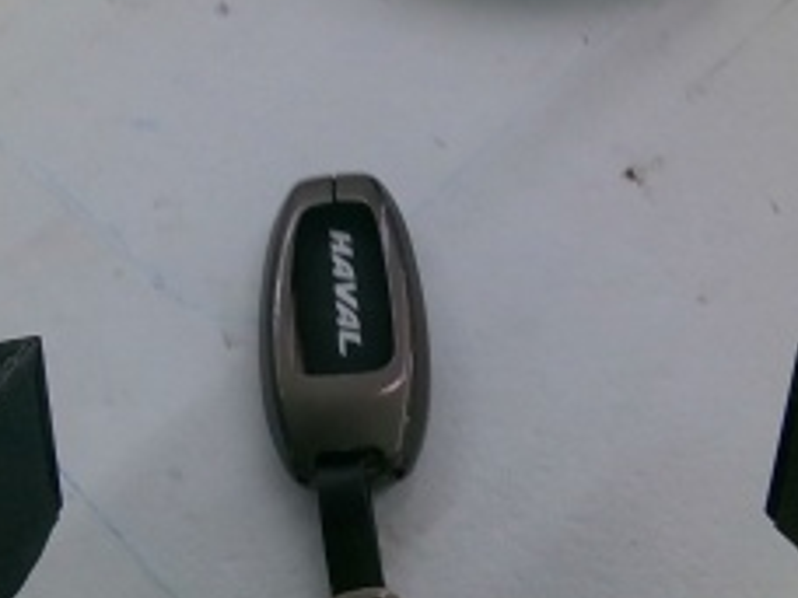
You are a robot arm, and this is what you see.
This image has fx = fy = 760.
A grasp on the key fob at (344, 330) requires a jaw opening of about 0.040 m.
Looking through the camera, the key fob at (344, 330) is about 0.187 m away.
